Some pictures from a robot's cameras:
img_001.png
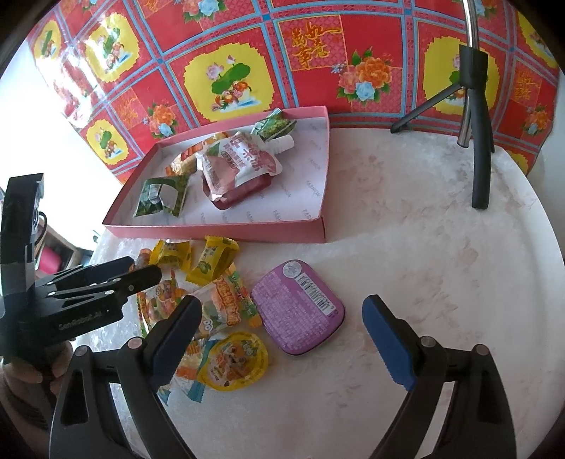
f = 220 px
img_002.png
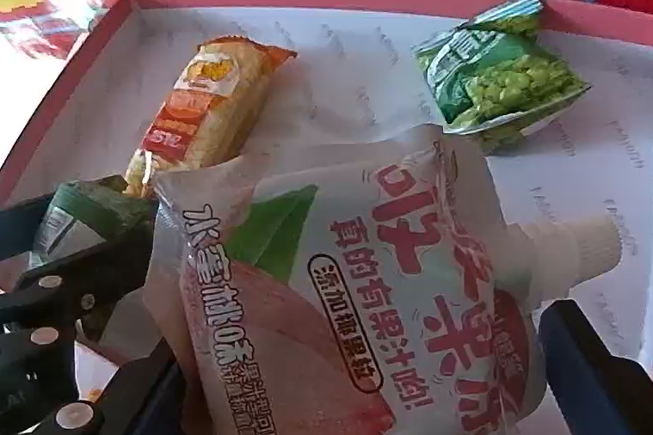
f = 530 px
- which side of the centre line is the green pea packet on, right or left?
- right
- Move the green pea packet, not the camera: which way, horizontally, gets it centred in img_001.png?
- right
